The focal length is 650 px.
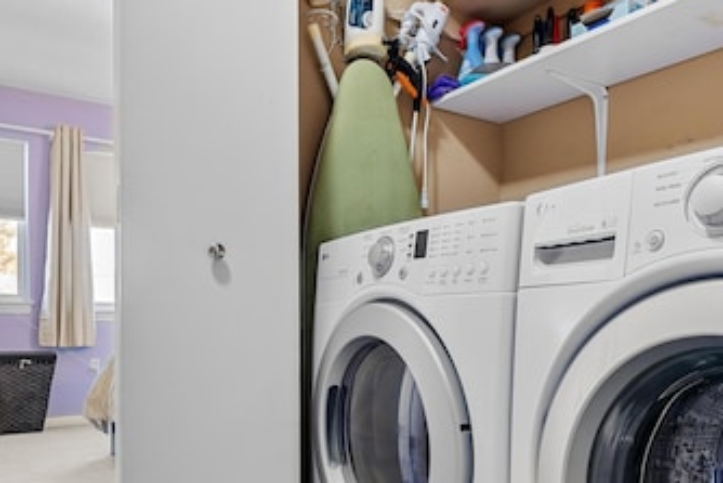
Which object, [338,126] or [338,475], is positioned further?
[338,126]

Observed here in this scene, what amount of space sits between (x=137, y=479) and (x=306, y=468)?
0.42 meters

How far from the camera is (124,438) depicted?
1.26 metres

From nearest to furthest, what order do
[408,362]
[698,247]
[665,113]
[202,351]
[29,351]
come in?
[698,247]
[408,362]
[202,351]
[665,113]
[29,351]

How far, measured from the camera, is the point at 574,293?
2.77 ft

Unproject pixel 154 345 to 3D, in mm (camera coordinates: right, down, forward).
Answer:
(-409, 213, 1313)

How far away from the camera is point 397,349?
116 cm

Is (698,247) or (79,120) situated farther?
(79,120)

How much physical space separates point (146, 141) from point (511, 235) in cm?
78

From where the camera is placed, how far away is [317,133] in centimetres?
187

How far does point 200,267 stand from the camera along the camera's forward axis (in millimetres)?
1377

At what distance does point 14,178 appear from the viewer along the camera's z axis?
508 centimetres

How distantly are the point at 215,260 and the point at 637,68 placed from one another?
1.22 metres

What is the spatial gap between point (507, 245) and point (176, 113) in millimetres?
772

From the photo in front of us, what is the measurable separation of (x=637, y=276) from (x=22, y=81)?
16.9 ft

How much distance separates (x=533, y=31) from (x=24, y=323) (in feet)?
14.4

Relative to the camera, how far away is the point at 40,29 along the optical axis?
4074mm

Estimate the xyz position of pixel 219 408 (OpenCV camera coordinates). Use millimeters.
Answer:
(-293, 352, 1349)

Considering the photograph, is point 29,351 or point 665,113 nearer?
point 665,113

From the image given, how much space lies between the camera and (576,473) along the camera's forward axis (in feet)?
2.62

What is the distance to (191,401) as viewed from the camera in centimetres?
133

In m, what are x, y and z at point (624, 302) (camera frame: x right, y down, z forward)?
(0.33, 0.08, 0.78)

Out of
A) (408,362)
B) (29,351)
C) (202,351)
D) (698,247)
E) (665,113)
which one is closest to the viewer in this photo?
(698,247)
